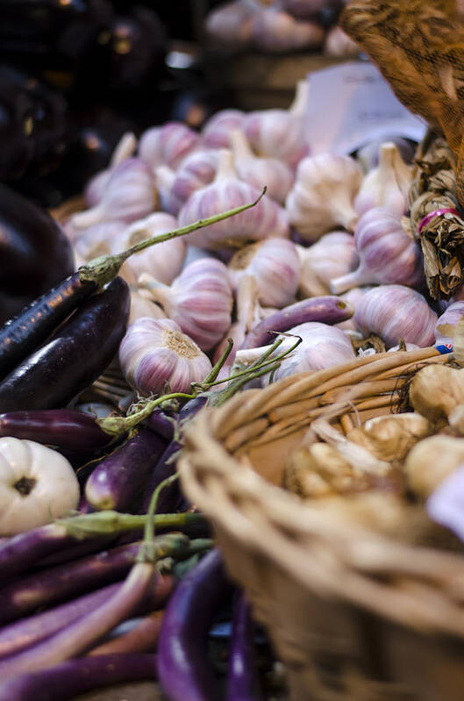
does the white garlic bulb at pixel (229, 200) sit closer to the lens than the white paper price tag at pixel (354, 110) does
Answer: Yes.
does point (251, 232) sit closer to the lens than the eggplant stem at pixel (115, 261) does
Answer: No.
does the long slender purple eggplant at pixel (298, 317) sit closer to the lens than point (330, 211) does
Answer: Yes.
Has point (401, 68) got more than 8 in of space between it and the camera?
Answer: Yes.
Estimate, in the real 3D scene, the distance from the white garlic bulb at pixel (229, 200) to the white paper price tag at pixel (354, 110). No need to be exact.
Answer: Approximately 16 cm.
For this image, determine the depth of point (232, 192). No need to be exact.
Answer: Approximately 57 cm.
